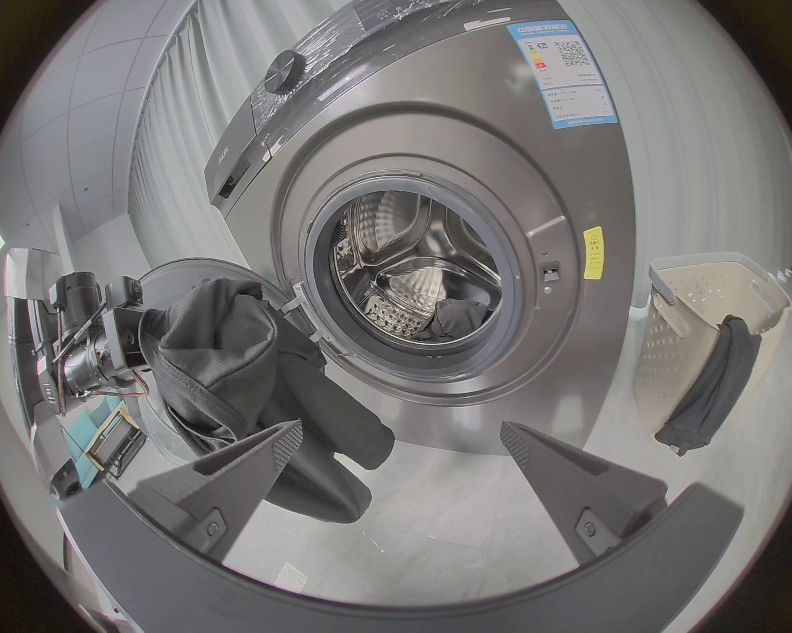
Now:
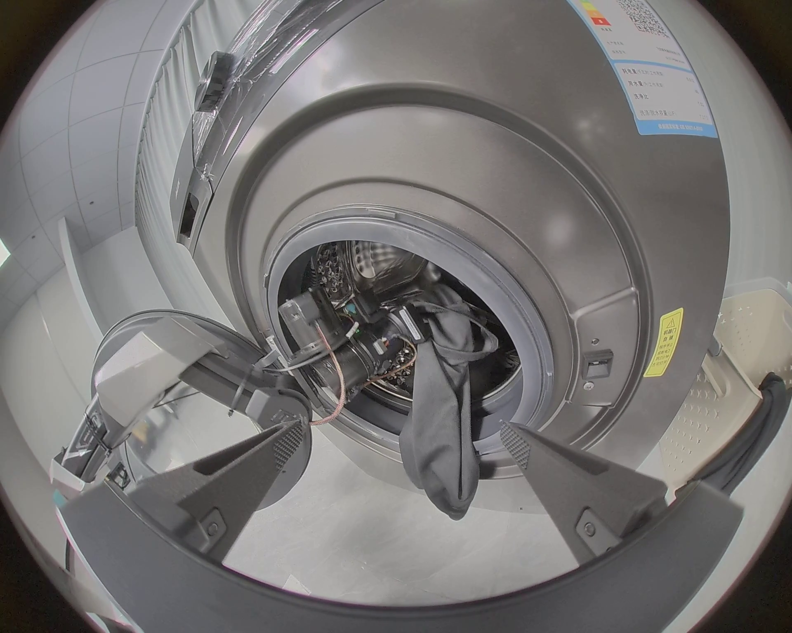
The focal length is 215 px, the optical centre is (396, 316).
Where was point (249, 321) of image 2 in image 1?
[279, 269]
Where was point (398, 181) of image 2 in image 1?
[420, 155]
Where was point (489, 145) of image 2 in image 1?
[472, 137]
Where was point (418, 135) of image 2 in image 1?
[433, 130]
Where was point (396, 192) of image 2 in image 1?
[418, 161]
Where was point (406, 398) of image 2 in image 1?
[410, 341]
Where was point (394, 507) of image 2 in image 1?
[396, 459]
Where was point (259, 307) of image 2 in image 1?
[292, 254]
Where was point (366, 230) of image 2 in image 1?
[399, 183]
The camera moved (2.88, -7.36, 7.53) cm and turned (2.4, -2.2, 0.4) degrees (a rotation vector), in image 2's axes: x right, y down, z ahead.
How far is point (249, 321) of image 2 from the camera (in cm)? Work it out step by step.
Same point in image 1: (279, 269)
Lens distortion: too large to triangulate
Depth by eye ≈ 29.6 cm
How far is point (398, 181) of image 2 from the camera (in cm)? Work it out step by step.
Same point in image 1: (420, 155)
Lens distortion: too large to triangulate
Depth by eye ≈ 11.3 cm
